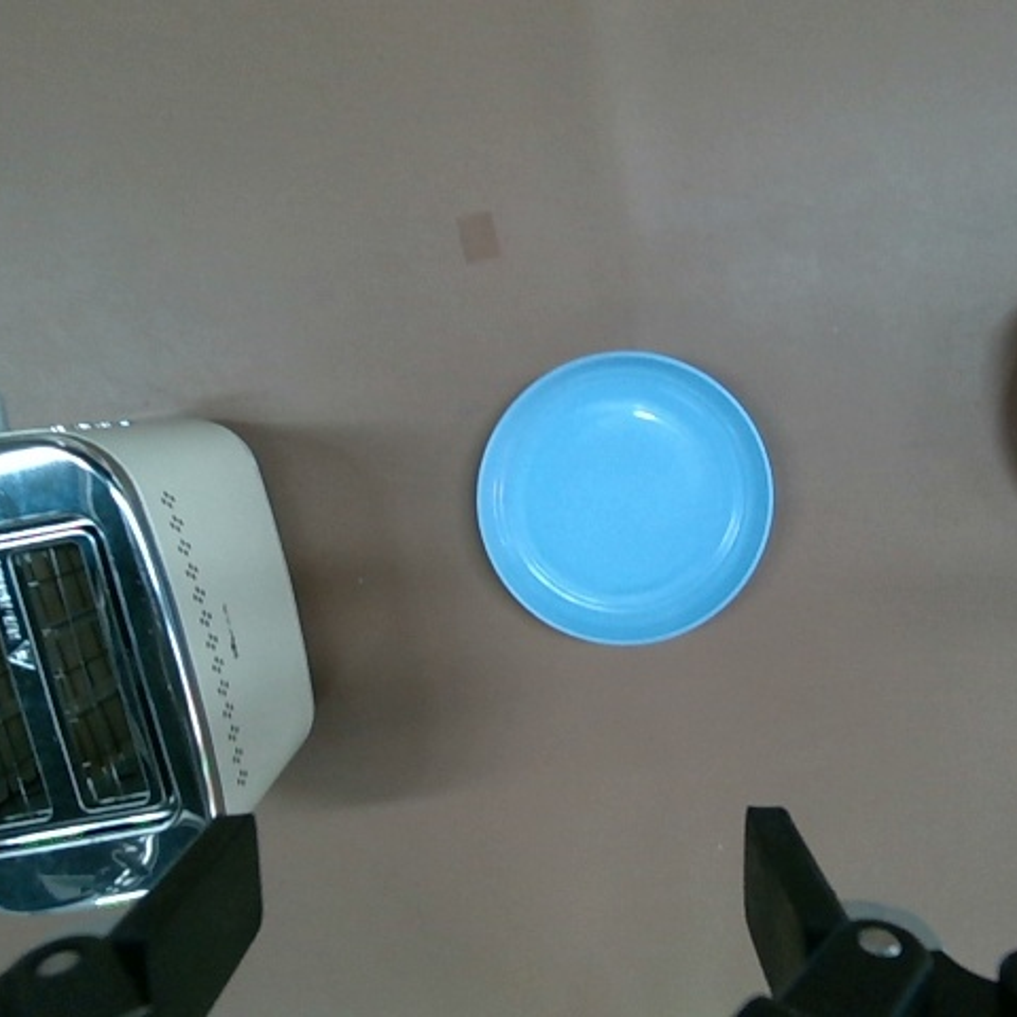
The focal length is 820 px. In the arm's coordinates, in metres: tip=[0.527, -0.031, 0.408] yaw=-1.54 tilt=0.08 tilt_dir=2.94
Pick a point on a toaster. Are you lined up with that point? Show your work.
Toaster: pixel (94, 666)
Going straight down, the gripper lands at: (556, 507)
Error right in the picture: about -0.238 m
Error up in the picture: about -0.053 m
Picture right, in the arm's axes = (cos(yaw), sin(yaw)) = (cos(-1.54), sin(-1.54)) = (0.031, -1.000)
Picture up, in the arm's axes = (-sin(yaw), cos(yaw)) = (1.000, 0.031)
Move = error right * picture right + error up * picture up = -0.238 * (0.031, -1.000) + (-0.053) * (1.000, 0.031) = (-0.060, 0.236) m
Target = tip + move = (0.527, -0.031) + (-0.060, 0.236) = (0.467, 0.205) m
Distance to move = sqrt((-0.060)^2 + 0.236^2) = 0.244 m
Lined up (within 0.02 m)? 0.244 >= 0.02, so no
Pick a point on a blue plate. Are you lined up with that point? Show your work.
Blue plate: pixel (626, 486)
Going straight down, the gripper lands at: (556, 507)
Error right in the picture: about 0.048 m
Error up in the picture: about 0.014 m
Picture right, in the arm's axes = (cos(yaw), sin(yaw)) = (cos(-1.54), sin(-1.54)) = (0.031, -1.000)
Picture up, in the arm's axes = (-sin(yaw), cos(yaw)) = (1.000, 0.031)
Move = error right * picture right + error up * picture up = 0.048 * (0.031, -1.000) + 0.014 * (1.000, 0.031) = (0.015, -0.048) m
Target = tip + move = (0.527, -0.031) + (0.015, -0.048) = (0.542, -0.079) m
Distance to move = sqrt(0.015^2 + (-0.048)^2) = 0.050 m
Lined up (within 0.02 m)? 0.050 >= 0.02, so no
